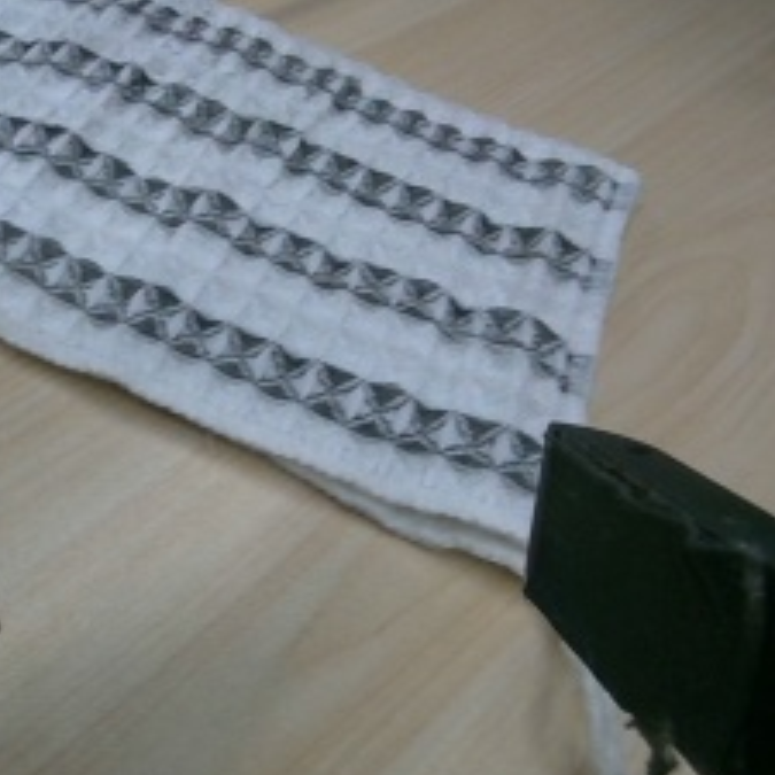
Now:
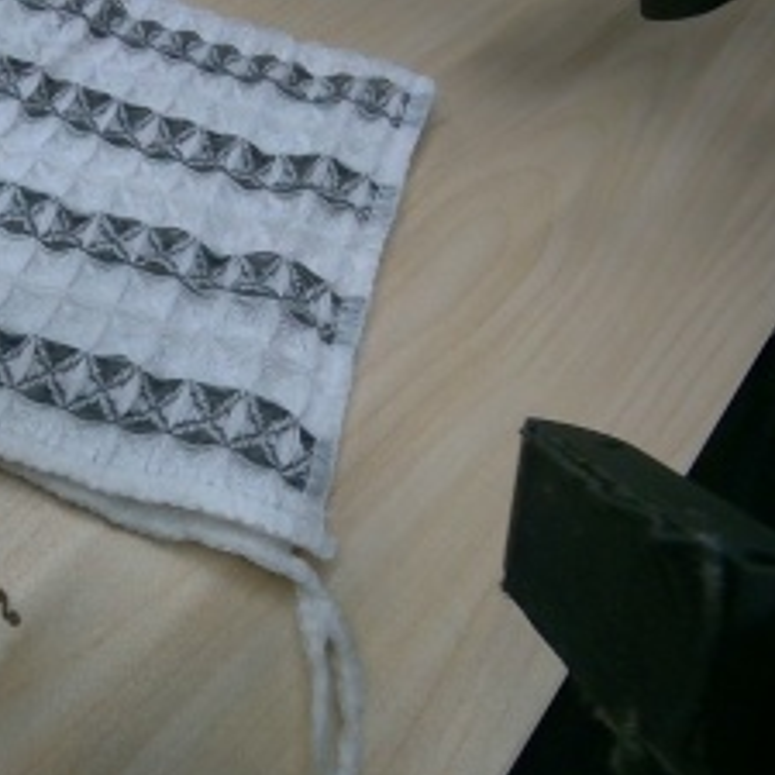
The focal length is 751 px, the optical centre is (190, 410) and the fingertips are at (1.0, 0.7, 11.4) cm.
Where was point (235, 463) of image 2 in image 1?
[504, 485]
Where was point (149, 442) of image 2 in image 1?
[423, 461]
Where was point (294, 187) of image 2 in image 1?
[523, 255]
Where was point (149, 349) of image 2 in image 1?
[417, 382]
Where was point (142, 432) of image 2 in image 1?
[415, 451]
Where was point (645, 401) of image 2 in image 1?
out of view
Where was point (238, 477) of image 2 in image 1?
[506, 497]
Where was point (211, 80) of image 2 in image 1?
[439, 156]
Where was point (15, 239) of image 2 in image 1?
[289, 276]
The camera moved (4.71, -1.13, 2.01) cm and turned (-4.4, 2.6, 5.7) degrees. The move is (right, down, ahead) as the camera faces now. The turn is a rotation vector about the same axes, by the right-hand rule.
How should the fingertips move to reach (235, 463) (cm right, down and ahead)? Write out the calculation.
Same point in image 1: (504, 485)
Lens distortion: small
Without the rotation = (504, 485) rotated by (4.4, -2.6, -5.7) degrees = (467, 397)
Disparity in x = 467 - 235 = 232 px
Pixels from centre = 467 - 190 = 277 px
Depth = (focal length * move right - pixels from centre * move ahead) / disparity = (751 * 4.71 - 277 * 2.01) / 232 = (3537.21 - 556.77) / 232 = 2980.44 / 232 = 12.8 cm
Right of the camera = (x - centre x) * depth / focal length = (235 - 190) * 12.8 / 751 = 0.8 cm
Down from the camera = (y - centre y) * depth / focal length = (463 - 410) * 12.8 / 751 = 0.9 cm
Offset = (right, down, depth) - fingertips = (0.8, 0.9, 12.8) - (1.0, 0.7, 11.4) = (-0.2, 0.2, 1.4) cm
Between the fingers? maybe
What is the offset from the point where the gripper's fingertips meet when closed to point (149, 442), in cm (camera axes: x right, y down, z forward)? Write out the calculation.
Same point in image 1: (423, 461)
Lens distortion: small
Without the rotation = (423, 461) rotated by (4.4, -2.6, -5.7) degrees = (387, 382)
Disparity in x = 387 - 149 = 238 px
Pixels from centre = 387 - 190 = 197 px
Depth = (focal length * move right - pixels from centre * move ahead) / disparity = (751 * 4.71 - 197 * 2.01) / 238 = (3537.21 - 395.97) / 238 = 3141.24 / 238 = 13.2 cm
Right of the camera = (x - centre x) * depth / focal length = (149 - 190) * 13.2 / 751 = -0.7 cm
Down from the camera = (y - centre y) * depth / focal length = (442 - 410) * 13.2 / 751 = 0.6 cm
Offset = (right, down, depth) - fingertips = (-0.7, 0.6, 13.2) - (1.0, 0.7, 11.4) = (-1.7, -0.1, 1.8) cm
Between the fingers? no
